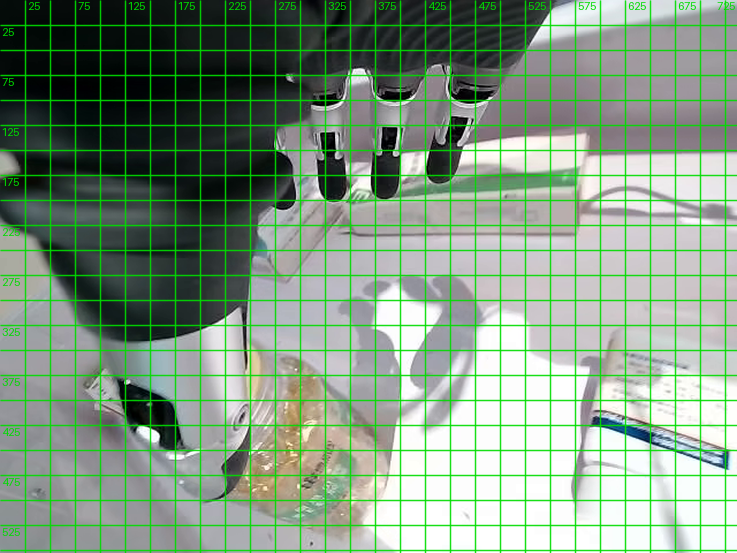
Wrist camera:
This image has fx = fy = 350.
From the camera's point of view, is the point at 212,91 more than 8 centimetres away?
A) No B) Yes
A) No
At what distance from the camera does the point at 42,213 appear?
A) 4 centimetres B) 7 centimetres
A) 4 centimetres
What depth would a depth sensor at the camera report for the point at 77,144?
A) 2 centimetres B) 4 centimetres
B) 4 centimetres
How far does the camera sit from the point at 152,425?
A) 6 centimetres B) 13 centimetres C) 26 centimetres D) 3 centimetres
A) 6 centimetres
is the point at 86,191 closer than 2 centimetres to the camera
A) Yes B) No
B) No
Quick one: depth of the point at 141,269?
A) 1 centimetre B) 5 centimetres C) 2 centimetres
B) 5 centimetres
